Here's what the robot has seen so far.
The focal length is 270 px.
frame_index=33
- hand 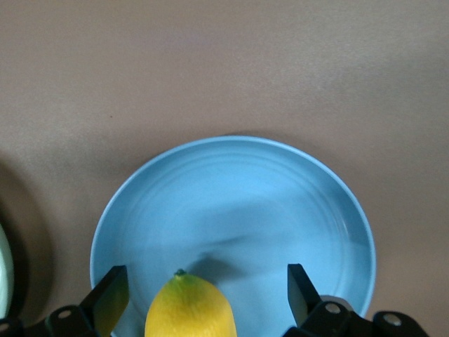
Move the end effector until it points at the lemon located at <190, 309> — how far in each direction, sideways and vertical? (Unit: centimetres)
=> 1.1 cm left and 2.6 cm down.
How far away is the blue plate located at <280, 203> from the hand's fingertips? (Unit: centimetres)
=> About 7.0 cm.
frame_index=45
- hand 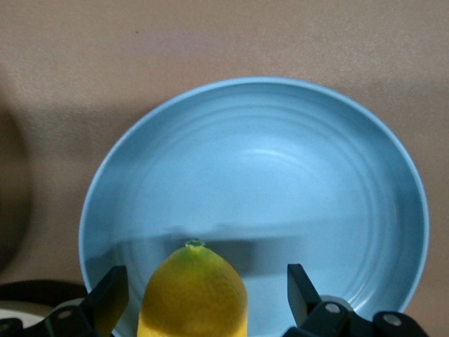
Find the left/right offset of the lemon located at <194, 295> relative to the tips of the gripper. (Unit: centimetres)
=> 0.4 cm left.
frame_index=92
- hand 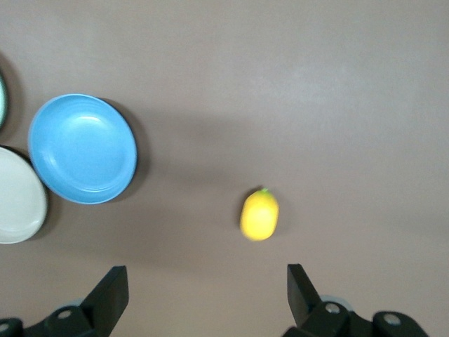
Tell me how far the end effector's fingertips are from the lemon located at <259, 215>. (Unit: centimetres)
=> About 27.6 cm.
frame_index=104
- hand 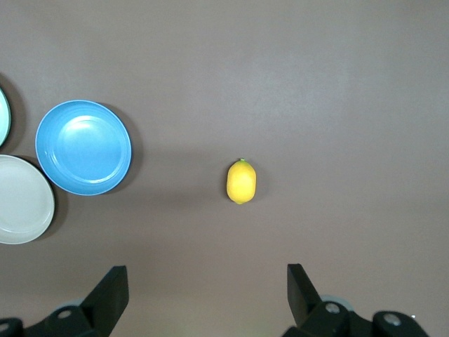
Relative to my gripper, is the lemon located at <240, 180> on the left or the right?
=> Right.
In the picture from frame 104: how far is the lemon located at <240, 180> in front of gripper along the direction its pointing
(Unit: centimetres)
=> About 36.0 cm.
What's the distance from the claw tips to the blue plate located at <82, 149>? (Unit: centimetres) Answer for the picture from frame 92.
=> About 43.3 cm.
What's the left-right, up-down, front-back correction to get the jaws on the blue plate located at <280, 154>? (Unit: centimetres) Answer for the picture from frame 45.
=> 4.3 cm right, 6.8 cm up and 0.4 cm forward.
